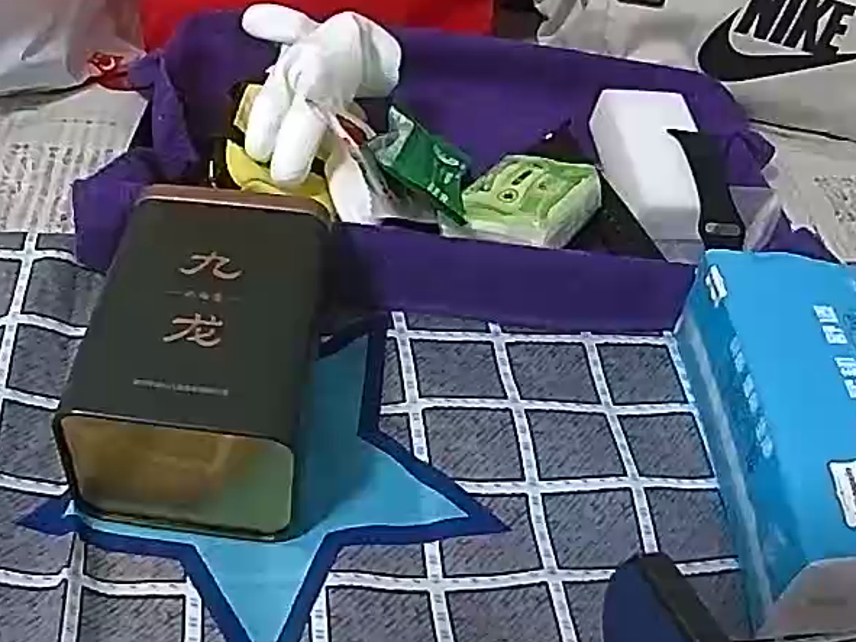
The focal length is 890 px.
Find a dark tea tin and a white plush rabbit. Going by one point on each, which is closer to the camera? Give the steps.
Dark tea tin: pixel (190, 370), depth ≈ 28.7 cm
White plush rabbit: pixel (315, 84), depth ≈ 39.0 cm
Compare the depths: 28.7 < 39.0
Closer to the camera: dark tea tin
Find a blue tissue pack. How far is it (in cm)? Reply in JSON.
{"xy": [821, 441], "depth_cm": 27.8}
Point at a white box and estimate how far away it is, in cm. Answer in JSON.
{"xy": [665, 176], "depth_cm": 41.4}
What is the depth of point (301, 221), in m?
0.344
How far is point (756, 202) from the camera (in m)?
0.416
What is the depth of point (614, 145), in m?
0.437
